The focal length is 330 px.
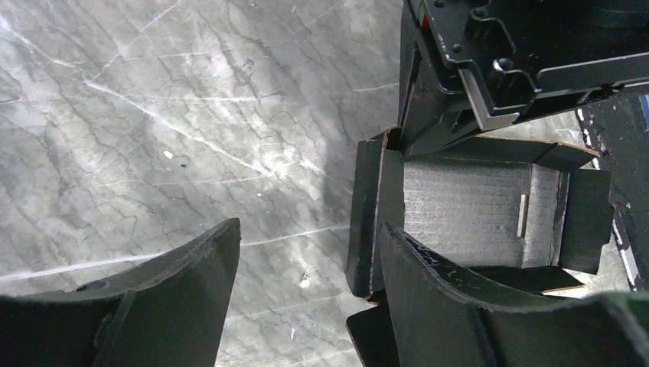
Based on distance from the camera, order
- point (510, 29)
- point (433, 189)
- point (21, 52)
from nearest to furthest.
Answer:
point (510, 29) < point (21, 52) < point (433, 189)

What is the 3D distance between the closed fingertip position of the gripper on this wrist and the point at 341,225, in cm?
4.4

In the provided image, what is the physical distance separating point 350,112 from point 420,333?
12.7 centimetres

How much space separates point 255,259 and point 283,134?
0.069 meters

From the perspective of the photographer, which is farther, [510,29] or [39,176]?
[39,176]

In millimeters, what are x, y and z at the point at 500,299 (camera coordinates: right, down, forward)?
(34, 22, 63)

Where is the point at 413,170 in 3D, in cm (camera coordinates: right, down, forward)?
(5.4, -0.9, 19.7)

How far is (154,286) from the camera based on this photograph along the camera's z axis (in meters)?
0.075

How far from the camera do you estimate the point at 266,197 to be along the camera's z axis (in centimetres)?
17.6

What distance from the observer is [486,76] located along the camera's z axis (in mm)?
91

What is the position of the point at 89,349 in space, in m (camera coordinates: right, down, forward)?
(-0.040, 0.028, 0.056)

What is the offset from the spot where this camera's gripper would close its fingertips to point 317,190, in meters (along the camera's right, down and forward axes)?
(0.003, -0.015, 0.034)

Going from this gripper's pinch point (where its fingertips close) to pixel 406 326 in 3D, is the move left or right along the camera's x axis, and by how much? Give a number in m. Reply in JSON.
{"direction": "right", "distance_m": 0.032}

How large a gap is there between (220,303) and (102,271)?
0.076 meters

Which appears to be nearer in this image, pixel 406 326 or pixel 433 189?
pixel 406 326

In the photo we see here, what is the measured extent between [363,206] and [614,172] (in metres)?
0.220

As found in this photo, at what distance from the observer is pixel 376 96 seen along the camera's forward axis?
190 millimetres

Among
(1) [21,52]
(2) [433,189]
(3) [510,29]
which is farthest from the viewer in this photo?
(2) [433,189]

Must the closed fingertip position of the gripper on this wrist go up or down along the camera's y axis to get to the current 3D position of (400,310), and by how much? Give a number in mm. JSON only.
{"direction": "down", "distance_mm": 24}

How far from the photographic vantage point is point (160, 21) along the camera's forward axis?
0.155m

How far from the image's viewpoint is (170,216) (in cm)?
16.3

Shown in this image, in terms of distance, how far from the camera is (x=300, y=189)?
18.1 centimetres

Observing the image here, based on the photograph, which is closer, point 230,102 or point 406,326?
point 406,326

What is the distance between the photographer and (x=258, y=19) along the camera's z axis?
0.168 metres

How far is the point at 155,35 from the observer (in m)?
0.155

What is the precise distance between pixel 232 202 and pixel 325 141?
2.36 inches
